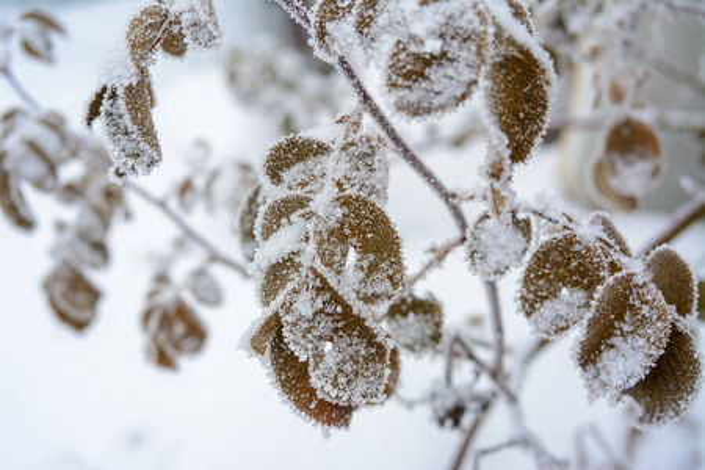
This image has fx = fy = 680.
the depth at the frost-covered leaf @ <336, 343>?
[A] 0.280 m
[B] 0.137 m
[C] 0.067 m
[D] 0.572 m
[B]
